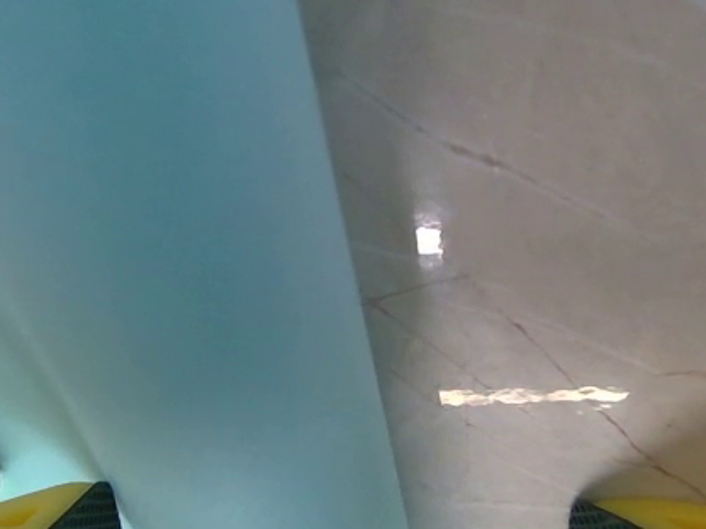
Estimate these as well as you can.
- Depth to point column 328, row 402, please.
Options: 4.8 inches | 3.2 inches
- 3.2 inches
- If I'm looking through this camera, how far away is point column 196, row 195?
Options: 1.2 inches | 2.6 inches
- 2.6 inches
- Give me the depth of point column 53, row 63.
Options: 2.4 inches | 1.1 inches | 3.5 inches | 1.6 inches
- 2.4 inches
